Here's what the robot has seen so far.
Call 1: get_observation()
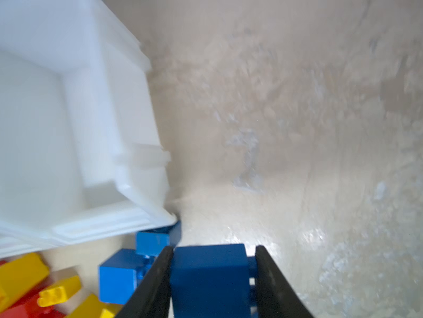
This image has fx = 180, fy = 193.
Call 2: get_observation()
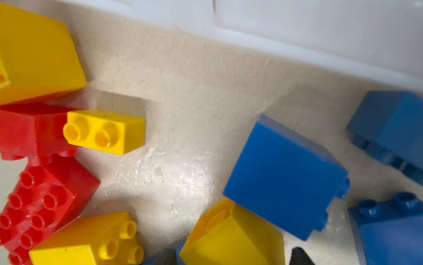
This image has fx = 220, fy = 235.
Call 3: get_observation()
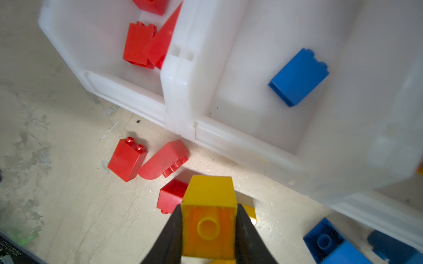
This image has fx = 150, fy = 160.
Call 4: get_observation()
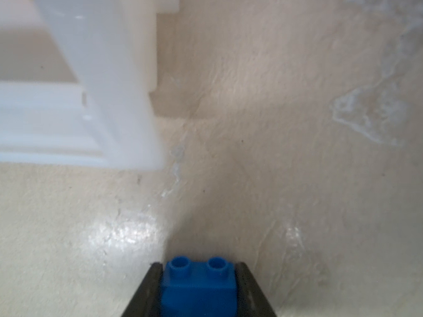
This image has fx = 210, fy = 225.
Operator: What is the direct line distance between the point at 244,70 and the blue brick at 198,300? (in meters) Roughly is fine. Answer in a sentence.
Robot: In the real scene, the point at 244,70 and the blue brick at 198,300 are separated by 0.09m, point to point.
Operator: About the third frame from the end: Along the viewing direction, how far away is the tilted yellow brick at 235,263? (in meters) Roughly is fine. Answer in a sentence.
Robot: The camera is separated from the tilted yellow brick at 235,263 by 0.10m.
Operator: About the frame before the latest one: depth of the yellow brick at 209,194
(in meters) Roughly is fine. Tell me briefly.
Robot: The yellow brick at 209,194 is at a depth of 0.10m.
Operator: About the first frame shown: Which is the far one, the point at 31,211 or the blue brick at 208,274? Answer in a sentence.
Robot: Of the two, the point at 31,211 and the blue brick at 208,274, the farther is the point at 31,211.
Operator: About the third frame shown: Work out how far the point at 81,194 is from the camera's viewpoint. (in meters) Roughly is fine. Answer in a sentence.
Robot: The camera sees the point at 81,194 at a depth of 0.21m.
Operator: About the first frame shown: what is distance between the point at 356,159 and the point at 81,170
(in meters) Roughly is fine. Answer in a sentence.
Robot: The vector from the point at 356,159 to the point at 81,170 has a length of 0.28m.
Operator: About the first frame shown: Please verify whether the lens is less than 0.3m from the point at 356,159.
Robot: Yes.
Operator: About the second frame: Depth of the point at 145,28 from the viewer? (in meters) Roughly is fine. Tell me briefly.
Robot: The point at 145,28 is at a depth of 0.12m.
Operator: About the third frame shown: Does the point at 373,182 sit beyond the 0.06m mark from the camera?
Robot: Yes.
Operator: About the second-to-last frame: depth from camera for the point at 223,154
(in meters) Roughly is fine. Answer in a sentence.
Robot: The point at 223,154 has a depth from the camera of 0.14m.
